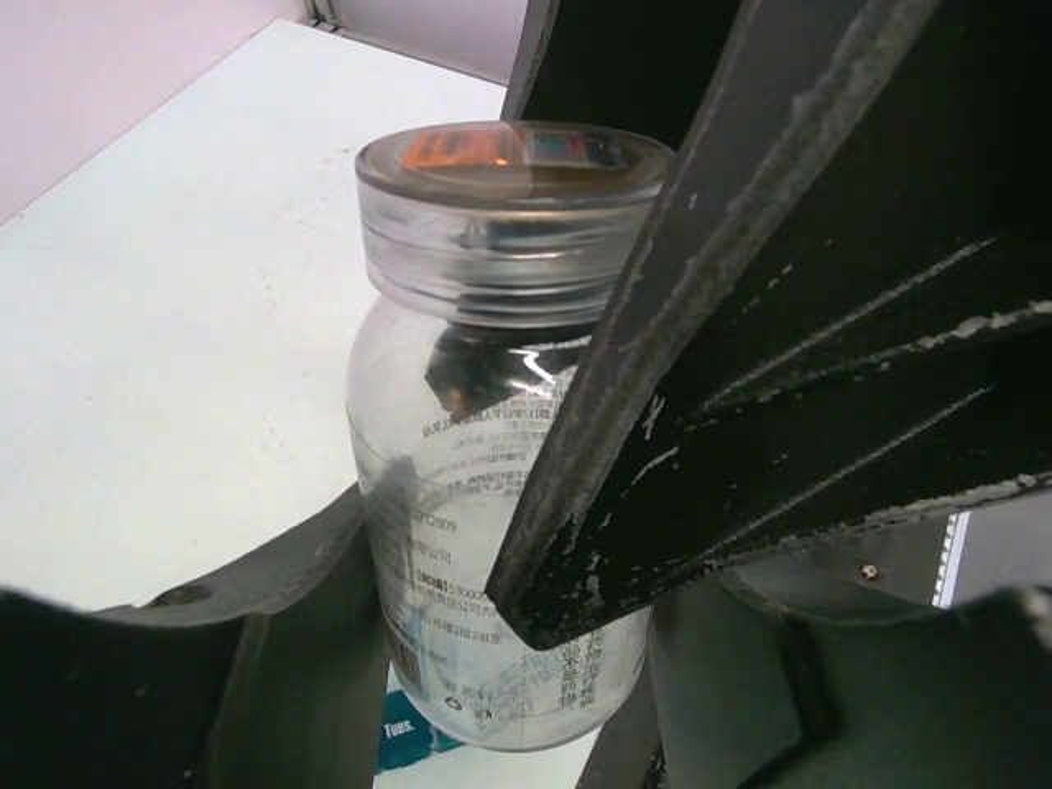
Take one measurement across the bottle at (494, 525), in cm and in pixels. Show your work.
Actual span ~ 10.7 cm
Edges: (483, 747), (516, 123)
Span in pixels = sqrt((516 - 483)**2 + (747 - 123)**2) = 625 px
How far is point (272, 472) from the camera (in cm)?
48.2
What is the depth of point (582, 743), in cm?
38.3
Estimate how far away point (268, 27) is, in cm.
80.2
